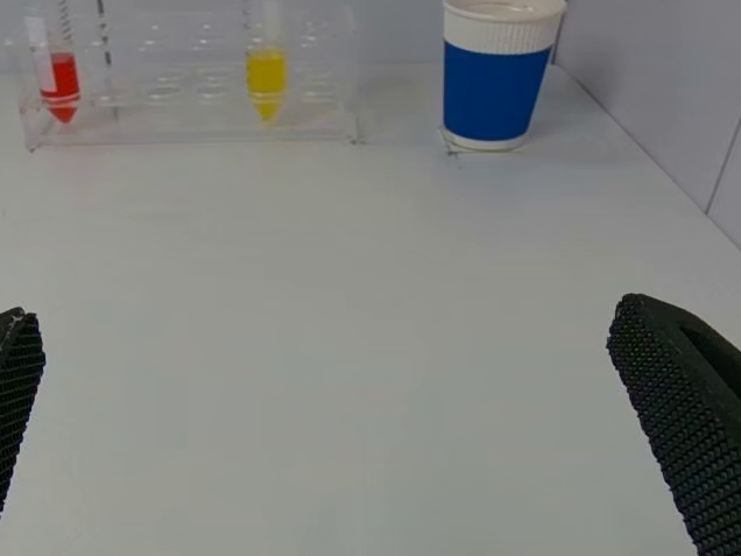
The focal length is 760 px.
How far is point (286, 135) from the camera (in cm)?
54.6
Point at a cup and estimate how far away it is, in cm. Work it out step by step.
Pixel: (502, 19)
Endpoints: (444, 69), (544, 69)
Size in the image = 544 - 444 = 100 px
True size ~ 6.3 cm
Distance from the camera = focal length * true size / size in the image = 760 * 6.3 / 100 = 47.9 cm
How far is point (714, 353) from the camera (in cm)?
10.5
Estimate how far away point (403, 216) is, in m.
0.46
